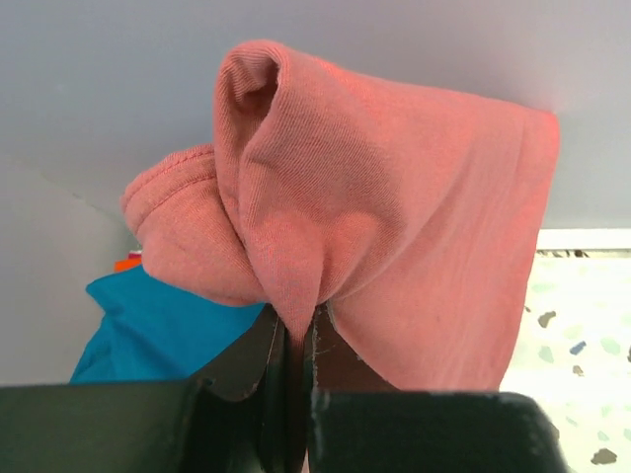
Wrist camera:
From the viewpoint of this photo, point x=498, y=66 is 17.8 centimeters away.
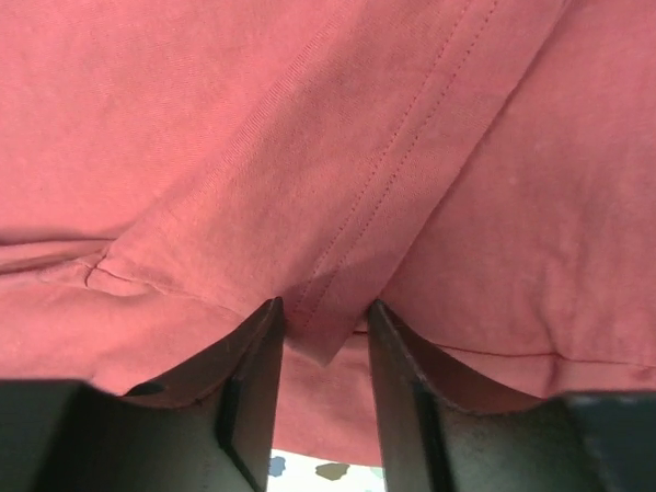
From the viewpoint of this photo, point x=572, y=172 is 12.1 centimeters away.
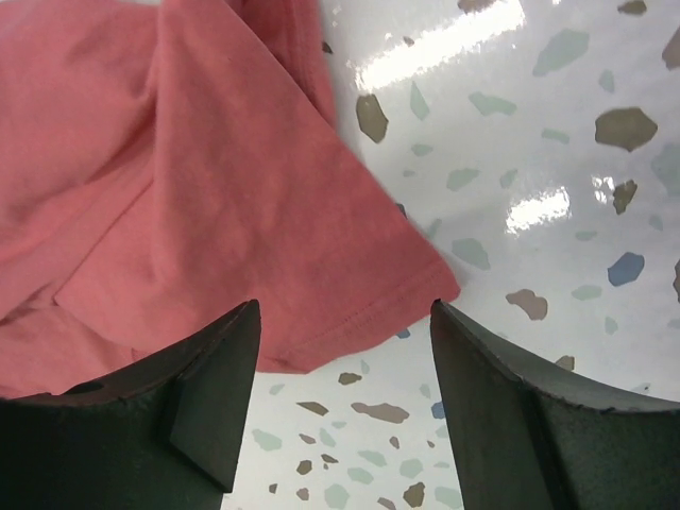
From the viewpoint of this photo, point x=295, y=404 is 24.1 centimeters away.
